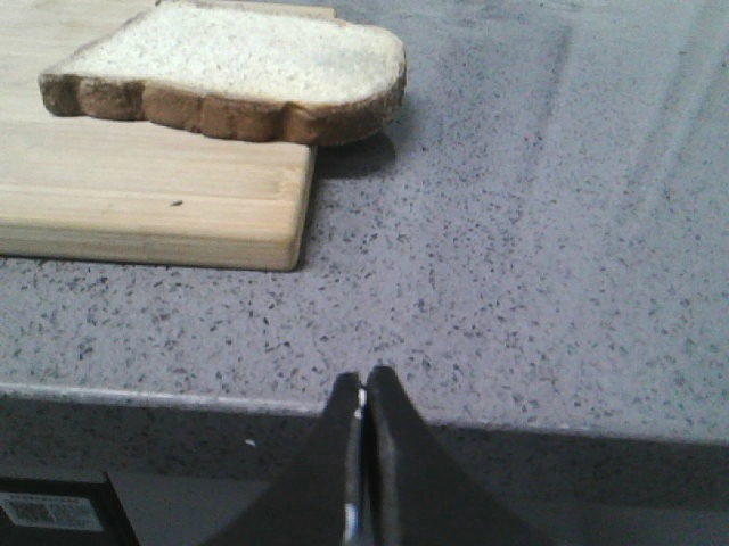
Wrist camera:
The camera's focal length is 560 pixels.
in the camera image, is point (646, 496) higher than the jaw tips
no
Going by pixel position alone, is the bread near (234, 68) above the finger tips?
yes
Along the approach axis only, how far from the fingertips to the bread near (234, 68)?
155 mm
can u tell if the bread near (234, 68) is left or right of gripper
left
